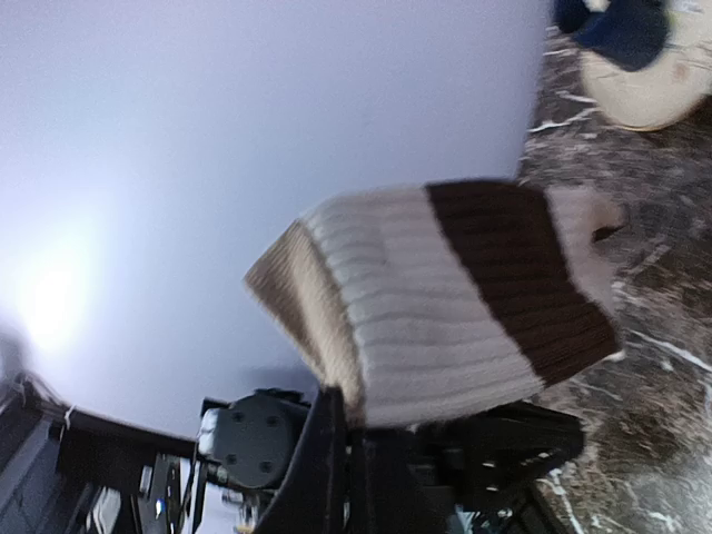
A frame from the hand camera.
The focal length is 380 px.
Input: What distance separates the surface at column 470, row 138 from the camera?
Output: about 49.5 cm
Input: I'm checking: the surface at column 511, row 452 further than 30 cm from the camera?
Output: no
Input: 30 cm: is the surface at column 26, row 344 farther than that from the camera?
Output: yes
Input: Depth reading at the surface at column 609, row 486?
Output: about 22.5 cm
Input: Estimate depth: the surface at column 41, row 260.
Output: about 47.1 cm
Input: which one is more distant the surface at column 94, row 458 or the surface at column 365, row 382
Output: the surface at column 94, row 458
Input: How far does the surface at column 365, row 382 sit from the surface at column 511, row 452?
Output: about 19.6 cm
